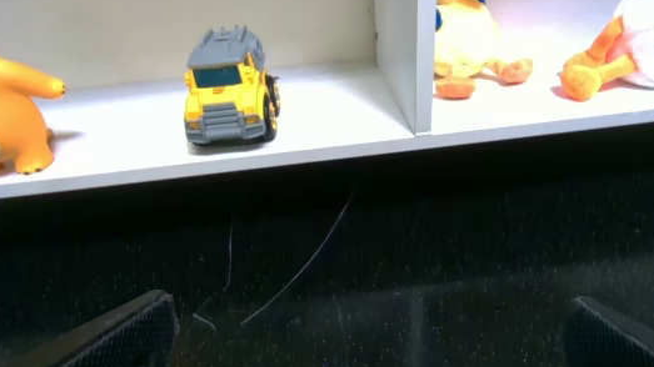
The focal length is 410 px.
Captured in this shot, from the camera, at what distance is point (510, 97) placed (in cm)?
33.2

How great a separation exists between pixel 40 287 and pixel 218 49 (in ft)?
0.801

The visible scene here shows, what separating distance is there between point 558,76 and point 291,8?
0.270 m

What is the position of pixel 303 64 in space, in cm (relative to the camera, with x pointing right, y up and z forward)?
(-2.6, 13.4, 46.3)

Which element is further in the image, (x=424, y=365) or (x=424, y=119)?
(x=424, y=119)

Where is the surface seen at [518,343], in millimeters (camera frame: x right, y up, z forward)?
(122, -102, 247)

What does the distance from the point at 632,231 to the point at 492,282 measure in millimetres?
136

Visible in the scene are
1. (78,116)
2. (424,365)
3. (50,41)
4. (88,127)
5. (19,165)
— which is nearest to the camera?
(424,365)

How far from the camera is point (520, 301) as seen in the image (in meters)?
0.274

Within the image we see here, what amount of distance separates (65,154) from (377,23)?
1.013 feet

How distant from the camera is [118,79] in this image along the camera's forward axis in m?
0.459

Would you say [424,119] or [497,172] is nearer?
[424,119]

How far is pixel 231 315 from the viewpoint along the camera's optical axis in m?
0.292

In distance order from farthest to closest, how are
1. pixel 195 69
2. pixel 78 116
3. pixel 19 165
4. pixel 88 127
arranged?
pixel 78 116 → pixel 88 127 → pixel 19 165 → pixel 195 69

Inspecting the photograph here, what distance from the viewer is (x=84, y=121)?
1.251 feet

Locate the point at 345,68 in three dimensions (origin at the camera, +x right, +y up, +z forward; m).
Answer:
(0.021, 0.124, 0.440)

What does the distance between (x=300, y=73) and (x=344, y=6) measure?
8.3cm

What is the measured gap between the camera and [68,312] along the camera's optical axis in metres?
0.311

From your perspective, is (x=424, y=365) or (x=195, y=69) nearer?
(x=424, y=365)

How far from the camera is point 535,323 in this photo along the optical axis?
25.7 centimetres

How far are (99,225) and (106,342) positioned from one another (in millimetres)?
372

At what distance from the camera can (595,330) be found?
0.082 m

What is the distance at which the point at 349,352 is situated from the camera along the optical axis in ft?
0.839
